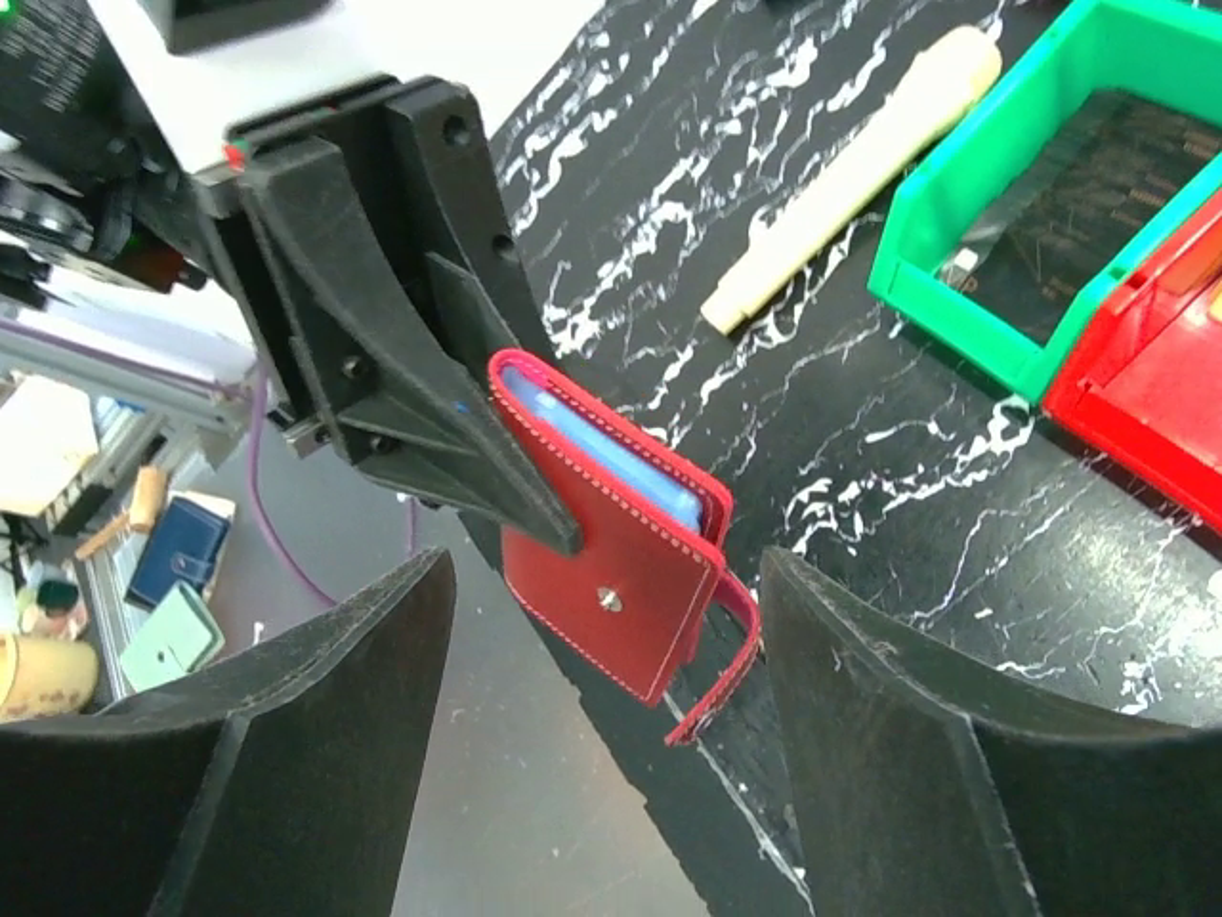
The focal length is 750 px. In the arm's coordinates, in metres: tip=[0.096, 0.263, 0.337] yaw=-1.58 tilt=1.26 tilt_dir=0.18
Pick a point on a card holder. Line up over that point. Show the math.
Card holder: at (631, 597)
Where the gripper would land: (689, 595)
Error right in the image ≈ -0.024 m
Error up in the image ≈ 0.004 m
Image right, in the arm's axes = (cos(yaw), sin(yaw)) = (cos(-1.58), sin(-1.58)) = (-0.009, -1.000)
Image up, in the arm's axes = (-sin(yaw), cos(yaw)) = (1.000, -0.009)
Move = error right × image right + error up × image up = -0.024 × (-0.009, -1.000) + 0.004 × (1.000, -0.009) = (0.004, 0.024) m
Goal = tip + move = (0.096, 0.263) + (0.004, 0.024) = (0.100, 0.287) m
Distance to move = √(0.004² + 0.024²) = 0.024 m
Lined up before moving (within 0.02 m)? 0.024 ≥ 0.02, so no
